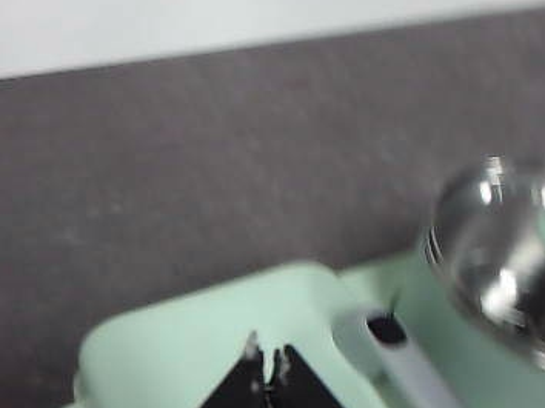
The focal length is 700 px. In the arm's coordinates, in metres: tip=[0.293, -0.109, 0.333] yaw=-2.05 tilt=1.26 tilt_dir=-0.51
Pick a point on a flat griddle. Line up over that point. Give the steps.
Flat griddle: pixel (213, 362)
Spot straight below the gripper: below the picture
Error right in the picture ≈ -0.013 m
Error up in the picture ≈ 0.164 m
Picture right, in the arm's axes = (cos(yaw), sin(yaw)) = (cos(-2.05), sin(-2.05)) = (-0.461, -0.887)
Picture up, in the arm's axes = (-sin(yaw), cos(yaw)) = (0.887, -0.461)
Move = error right × picture right + error up × picture up = -0.013 × (-0.461, -0.887) + 0.164 × (0.887, -0.461) = (0.151, -0.064) m
New position = tip + move = (0.293, -0.109) + (0.151, -0.064) = (0.444, -0.173) m
Distance to move = √(0.151² + (-0.064)²) = 0.164 m
Lined up to begin with (within 0.02 m)? 0.164 ≥ 0.02, so no
